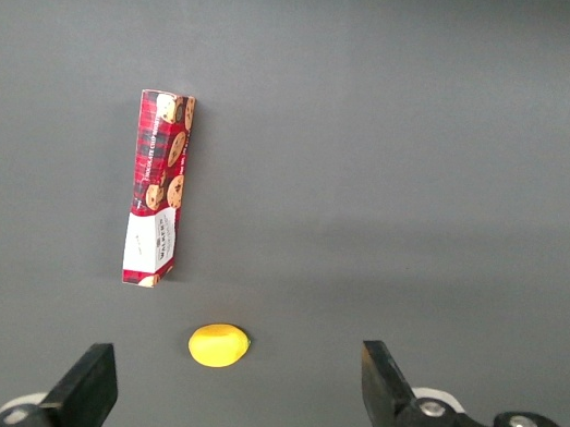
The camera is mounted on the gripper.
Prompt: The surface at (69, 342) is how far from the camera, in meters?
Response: Maybe 0.599m.

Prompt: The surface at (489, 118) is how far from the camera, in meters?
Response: 0.559m from the camera.

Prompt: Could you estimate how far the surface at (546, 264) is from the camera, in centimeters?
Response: Its depth is about 61.1cm.

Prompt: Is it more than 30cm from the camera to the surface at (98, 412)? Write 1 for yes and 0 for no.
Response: 0

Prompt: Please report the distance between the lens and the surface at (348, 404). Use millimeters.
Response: I'd say 653mm.

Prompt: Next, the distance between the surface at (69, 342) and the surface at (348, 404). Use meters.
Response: Approximately 0.426m.

